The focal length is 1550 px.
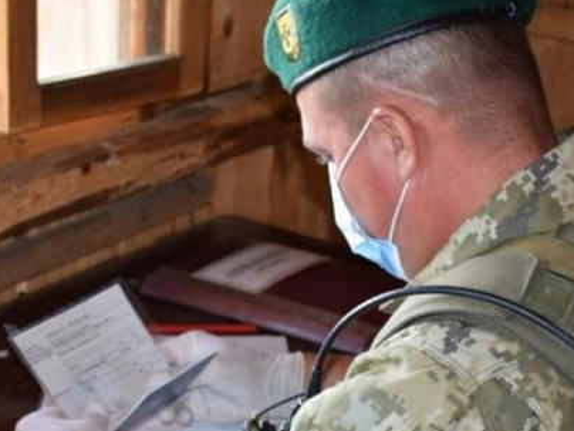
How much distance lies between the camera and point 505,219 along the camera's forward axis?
4.21 ft

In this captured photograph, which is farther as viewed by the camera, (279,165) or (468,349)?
(279,165)

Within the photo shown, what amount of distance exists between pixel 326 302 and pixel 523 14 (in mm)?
905

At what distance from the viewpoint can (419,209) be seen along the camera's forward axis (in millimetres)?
1343

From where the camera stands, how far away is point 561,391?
1.17 meters

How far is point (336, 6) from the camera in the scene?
1.32 metres

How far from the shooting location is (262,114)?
2549 mm

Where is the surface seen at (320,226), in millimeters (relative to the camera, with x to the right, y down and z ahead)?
(60, 21, 2800)

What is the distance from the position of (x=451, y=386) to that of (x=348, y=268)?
1201mm

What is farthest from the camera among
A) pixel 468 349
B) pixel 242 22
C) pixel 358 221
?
pixel 242 22

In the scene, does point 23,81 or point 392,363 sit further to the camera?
point 23,81

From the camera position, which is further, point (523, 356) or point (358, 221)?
point (358, 221)

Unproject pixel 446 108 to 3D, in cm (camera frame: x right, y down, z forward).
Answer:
(13, -9, 131)

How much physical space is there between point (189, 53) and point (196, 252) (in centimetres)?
31

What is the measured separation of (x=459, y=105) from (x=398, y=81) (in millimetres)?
55

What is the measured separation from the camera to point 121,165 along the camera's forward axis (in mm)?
2253

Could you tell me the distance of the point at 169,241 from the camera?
8.12 ft

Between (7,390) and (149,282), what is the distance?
37 centimetres

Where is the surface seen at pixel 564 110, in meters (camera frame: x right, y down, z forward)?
(0.49, -0.19, 2.79)

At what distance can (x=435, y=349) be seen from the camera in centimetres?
118

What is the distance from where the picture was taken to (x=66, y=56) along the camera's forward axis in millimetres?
2180

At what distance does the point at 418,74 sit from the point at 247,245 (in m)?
1.16

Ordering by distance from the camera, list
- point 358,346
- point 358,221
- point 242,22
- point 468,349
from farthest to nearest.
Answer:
point 242,22, point 358,346, point 358,221, point 468,349
